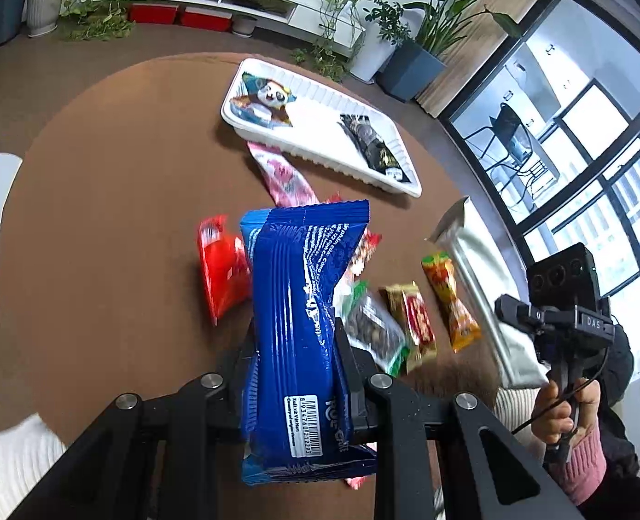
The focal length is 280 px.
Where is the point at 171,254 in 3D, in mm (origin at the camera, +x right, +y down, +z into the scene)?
(-112, -4, 196)

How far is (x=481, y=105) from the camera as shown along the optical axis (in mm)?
2443

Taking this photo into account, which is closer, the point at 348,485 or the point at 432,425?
the point at 432,425

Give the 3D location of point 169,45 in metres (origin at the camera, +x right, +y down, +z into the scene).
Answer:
(-0.876, -1.306, 1.174)

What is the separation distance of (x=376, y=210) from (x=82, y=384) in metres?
0.344

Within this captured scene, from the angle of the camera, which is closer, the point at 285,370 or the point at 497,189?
the point at 285,370

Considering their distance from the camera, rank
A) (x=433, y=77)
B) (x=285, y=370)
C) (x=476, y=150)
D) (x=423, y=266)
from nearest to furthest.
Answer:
(x=285, y=370)
(x=423, y=266)
(x=433, y=77)
(x=476, y=150)

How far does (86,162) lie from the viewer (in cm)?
18.7

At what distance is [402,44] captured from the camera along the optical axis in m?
1.876

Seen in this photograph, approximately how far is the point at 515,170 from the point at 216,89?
123.65 inches

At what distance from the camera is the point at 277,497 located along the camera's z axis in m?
0.145

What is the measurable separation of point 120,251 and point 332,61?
7.177ft

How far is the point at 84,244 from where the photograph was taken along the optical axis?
0.529 feet

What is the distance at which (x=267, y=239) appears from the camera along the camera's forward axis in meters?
0.112

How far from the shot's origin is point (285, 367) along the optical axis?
0.285 feet

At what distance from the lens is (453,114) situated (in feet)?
8.680

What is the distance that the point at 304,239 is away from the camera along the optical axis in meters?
0.112

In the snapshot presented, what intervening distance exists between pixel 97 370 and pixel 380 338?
0.664ft

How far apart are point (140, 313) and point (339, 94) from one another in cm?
44.6

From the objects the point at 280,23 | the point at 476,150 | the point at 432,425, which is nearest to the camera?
the point at 432,425

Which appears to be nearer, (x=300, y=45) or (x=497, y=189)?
(x=300, y=45)

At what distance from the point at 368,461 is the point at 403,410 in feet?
0.088

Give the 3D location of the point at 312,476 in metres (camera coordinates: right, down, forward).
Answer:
(-0.001, 0.073, 0.076)
